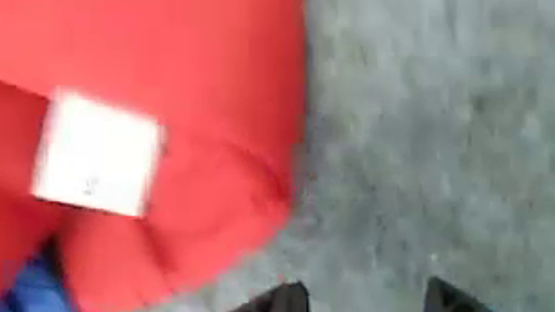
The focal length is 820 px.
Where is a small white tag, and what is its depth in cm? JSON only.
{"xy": [97, 155], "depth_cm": 15.4}
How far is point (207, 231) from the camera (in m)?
0.159
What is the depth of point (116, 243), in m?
0.159
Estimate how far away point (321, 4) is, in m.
0.160
